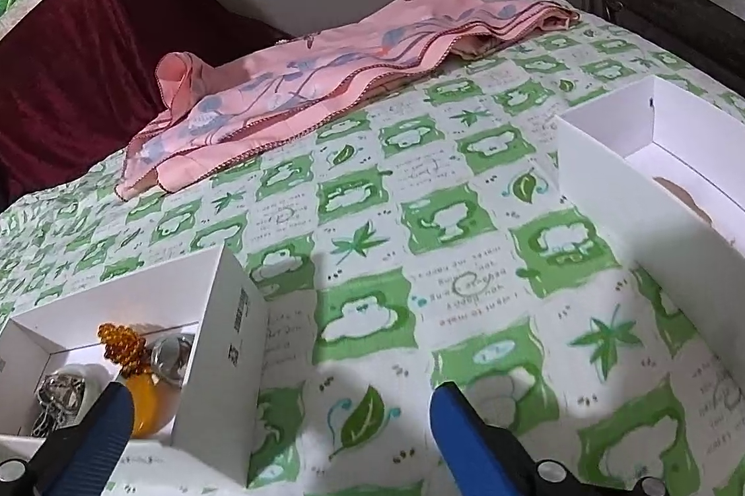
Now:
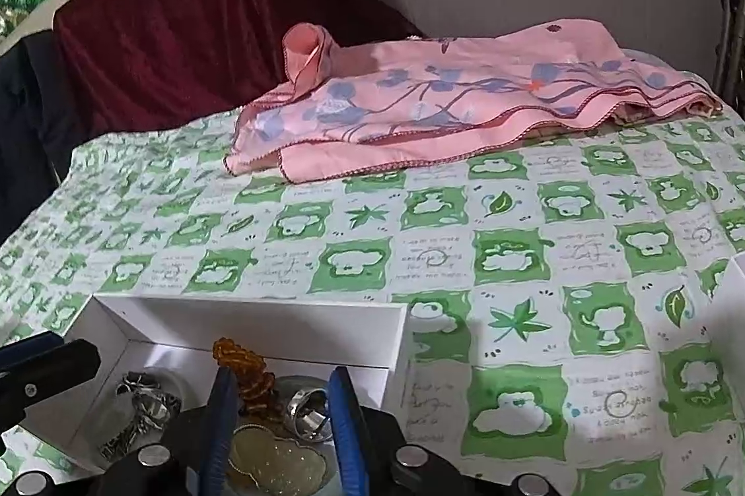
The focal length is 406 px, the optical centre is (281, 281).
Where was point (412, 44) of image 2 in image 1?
[279, 48]
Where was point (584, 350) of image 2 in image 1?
[424, 248]
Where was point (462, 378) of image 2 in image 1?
[309, 302]
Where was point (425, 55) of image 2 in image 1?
[291, 55]
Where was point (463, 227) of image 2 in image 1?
[308, 184]
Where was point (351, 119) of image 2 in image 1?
[217, 125]
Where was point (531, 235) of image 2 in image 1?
[370, 171]
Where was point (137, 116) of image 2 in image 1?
[46, 173]
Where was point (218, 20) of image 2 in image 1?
[97, 68]
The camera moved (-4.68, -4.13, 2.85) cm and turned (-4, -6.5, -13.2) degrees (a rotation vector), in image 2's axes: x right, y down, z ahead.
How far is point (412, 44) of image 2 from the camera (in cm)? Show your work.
In image 1: (279, 48)
Lens distortion: too large to triangulate
Depth by eye: about 51.1 cm
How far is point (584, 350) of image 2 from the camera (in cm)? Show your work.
In image 1: (424, 248)
Lens distortion: too large to triangulate
Depth by eye: about 14.5 cm
